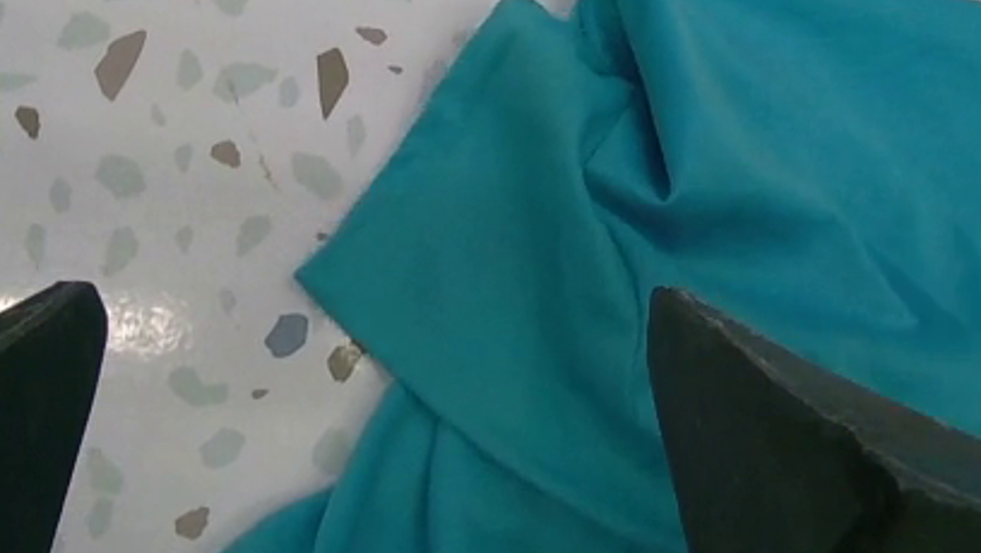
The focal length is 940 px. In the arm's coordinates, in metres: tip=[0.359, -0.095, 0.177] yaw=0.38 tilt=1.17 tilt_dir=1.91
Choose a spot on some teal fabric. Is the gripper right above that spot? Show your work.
Teal fabric: at (914, 181)
Where the gripper would land: (339, 393)
Error right in the picture: about 0.204 m
Error up in the picture: about 0.075 m
Picture right, in the arm's axes = (cos(yaw), sin(yaw)) = (cos(0.38), sin(0.38)) = (0.929, 0.371)
Picture up, in the arm's axes = (-sin(yaw), cos(yaw)) = (-0.371, 0.929)
Move = error right * picture right + error up * picture up = 0.204 * (0.929, 0.371) + 0.075 * (-0.371, 0.929) = (0.162, 0.145) m
Target = tip + move = (0.359, -0.095) + (0.162, 0.145) = (0.521, 0.050) m
Length of the move = sqrt(0.162^2 + 0.145^2) = 0.217 m
Lined up (within 0.02 m)? 0.217 >= 0.02, so no
